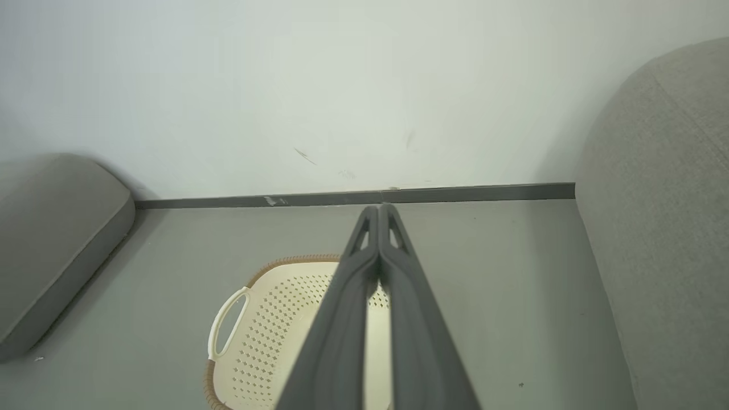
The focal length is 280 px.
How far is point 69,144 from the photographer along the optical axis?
0.857 m

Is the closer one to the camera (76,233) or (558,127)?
(558,127)

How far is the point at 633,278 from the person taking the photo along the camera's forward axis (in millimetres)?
280

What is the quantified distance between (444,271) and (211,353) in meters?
0.402

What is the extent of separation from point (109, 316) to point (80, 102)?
0.558 metres

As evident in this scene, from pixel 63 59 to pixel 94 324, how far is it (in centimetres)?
65.3

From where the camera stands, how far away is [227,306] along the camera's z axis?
1.396 feet

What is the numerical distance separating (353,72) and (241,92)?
0.773ft

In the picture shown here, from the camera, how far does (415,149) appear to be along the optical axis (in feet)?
1.803

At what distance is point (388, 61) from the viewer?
0.433 meters

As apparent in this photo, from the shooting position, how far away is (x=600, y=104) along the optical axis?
401 millimetres

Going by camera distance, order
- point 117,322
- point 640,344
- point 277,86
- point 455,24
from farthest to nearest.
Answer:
point 117,322
point 277,86
point 455,24
point 640,344

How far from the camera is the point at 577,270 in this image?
463mm

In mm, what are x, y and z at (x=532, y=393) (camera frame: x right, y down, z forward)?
(226, 261, 375)

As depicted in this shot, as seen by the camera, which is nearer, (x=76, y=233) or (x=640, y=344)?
(x=640, y=344)

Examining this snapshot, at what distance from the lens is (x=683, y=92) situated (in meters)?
0.249

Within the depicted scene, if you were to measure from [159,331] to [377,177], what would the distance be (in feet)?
2.027

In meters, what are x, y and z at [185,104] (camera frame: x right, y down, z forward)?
(-0.391, -0.211, 0.605)

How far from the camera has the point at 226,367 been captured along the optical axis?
401 millimetres

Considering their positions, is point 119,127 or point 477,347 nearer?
point 477,347

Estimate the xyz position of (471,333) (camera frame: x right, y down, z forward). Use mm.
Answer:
(168, 212, 449)

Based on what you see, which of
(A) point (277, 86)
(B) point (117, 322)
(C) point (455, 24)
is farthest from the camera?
(B) point (117, 322)

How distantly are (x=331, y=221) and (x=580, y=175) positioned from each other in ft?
1.668
